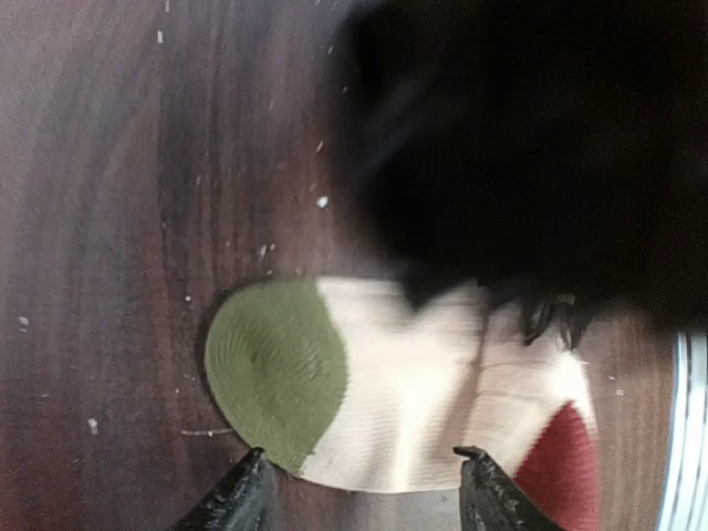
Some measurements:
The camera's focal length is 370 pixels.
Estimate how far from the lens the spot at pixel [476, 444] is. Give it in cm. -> 10.7 cm.
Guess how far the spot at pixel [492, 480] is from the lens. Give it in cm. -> 7.3 cm.
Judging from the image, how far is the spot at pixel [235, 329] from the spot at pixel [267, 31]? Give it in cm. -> 12.7 cm.
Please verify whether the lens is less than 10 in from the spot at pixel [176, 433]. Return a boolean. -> True
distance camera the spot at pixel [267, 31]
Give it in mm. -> 137 mm.
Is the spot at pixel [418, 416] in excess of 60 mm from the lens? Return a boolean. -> True
